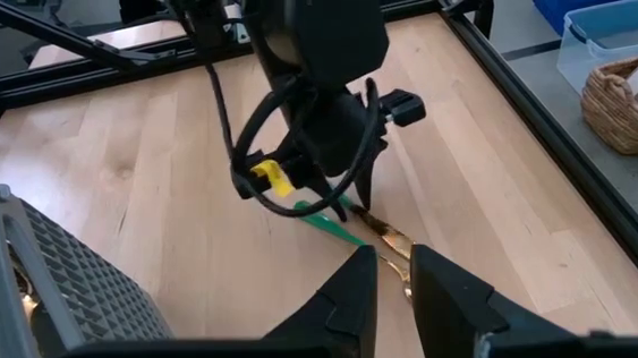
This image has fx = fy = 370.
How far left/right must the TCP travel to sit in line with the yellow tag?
8.5 centimetres left

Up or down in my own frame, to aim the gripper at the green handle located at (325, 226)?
down

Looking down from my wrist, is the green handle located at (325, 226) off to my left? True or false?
true

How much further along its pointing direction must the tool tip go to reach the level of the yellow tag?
19.6 centimetres

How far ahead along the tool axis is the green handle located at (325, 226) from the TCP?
25.2 centimetres

